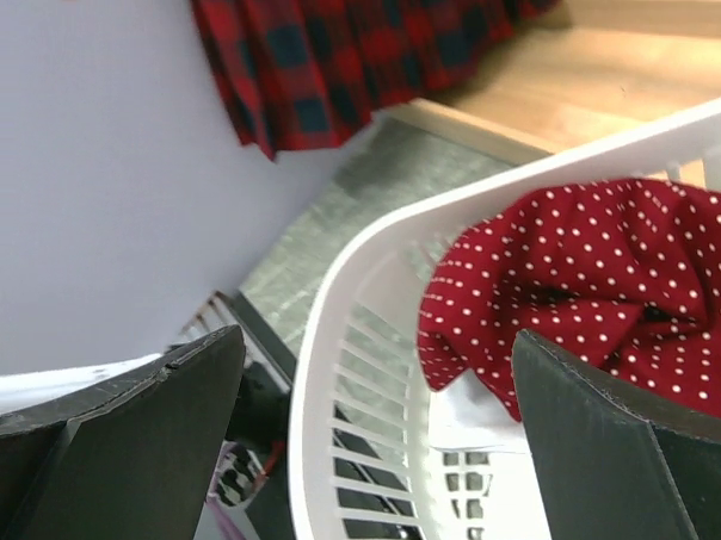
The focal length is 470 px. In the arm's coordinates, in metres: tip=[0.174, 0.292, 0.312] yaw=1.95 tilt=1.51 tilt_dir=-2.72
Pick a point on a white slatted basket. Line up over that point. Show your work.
White slatted basket: at (359, 366)
Going straight down, the gripper lands at: (596, 500)
Gap right in the picture ≈ -0.158 m
Gap up in the picture ≈ 0.111 m
Picture right, in the arm's axes = (cos(yaw), sin(yaw)) = (cos(1.95), sin(1.95)) = (-0.370, 0.929)
Picture up, in the arm's axes = (-sin(yaw), cos(yaw)) = (-0.929, -0.370)
Move = gap right × picture right + gap up × picture up = -0.158 × (-0.370, 0.929) + 0.111 × (-0.929, -0.370) = (-0.045, -0.188) m
Target = tip + move = (0.174, 0.292) + (-0.045, -0.188) = (0.129, 0.104) m
Distance to move = √((-0.045)² + (-0.188)²) = 0.193 m
Lined up already (within 0.02 m)? 0.193 ≥ 0.02, so no
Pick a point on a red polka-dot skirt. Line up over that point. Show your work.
Red polka-dot skirt: at (638, 272)
Going straight down, the gripper lands at: (596, 500)
Gap right in the picture ≈ 0.079 m
Gap up in the picture ≈ 0.095 m
Picture right, in the arm's axes = (cos(yaw), sin(yaw)) = (cos(1.95), sin(1.95)) = (-0.370, 0.929)
Picture up, in the arm's axes = (-sin(yaw), cos(yaw)) = (-0.929, -0.370)
Move = gap right × picture right + gap up × picture up = 0.079 × (-0.370, 0.929) + 0.095 × (-0.929, -0.370) = (-0.117, 0.038) m
Target = tip + move = (0.174, 0.292) + (-0.117, 0.038) = (0.057, 0.330) m
Distance to move = √((-0.117)² + 0.038²) = 0.123 m
Lined up already (within 0.02 m)? 0.123 ≥ 0.02, so no
